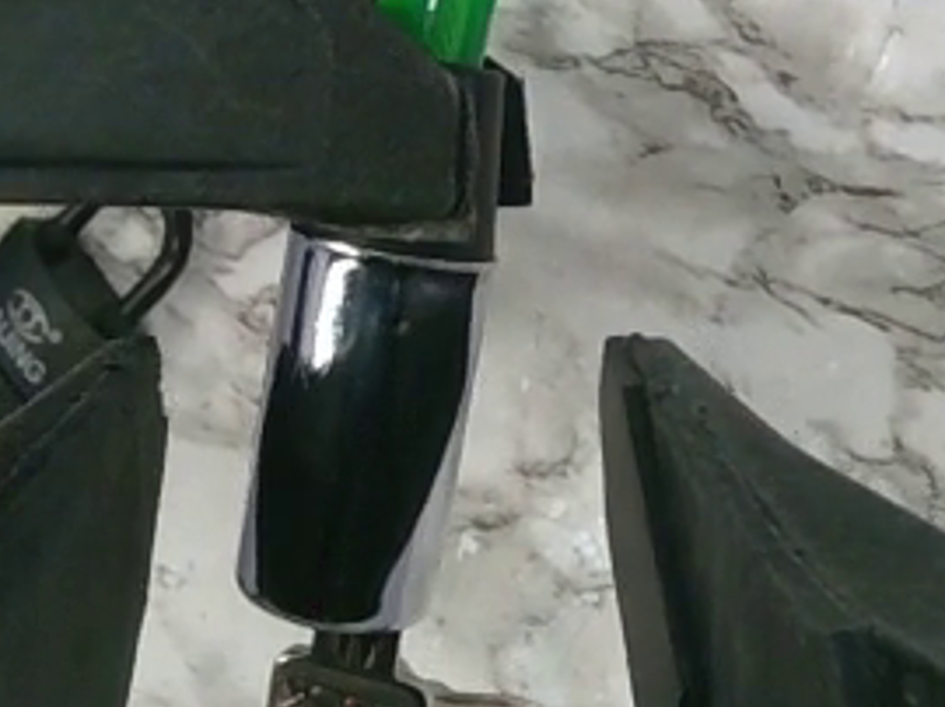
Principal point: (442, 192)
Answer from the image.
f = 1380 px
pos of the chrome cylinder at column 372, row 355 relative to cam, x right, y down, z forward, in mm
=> (-7, 16, 135)
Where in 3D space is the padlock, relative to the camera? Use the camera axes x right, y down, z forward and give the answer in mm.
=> (-114, 32, 387)
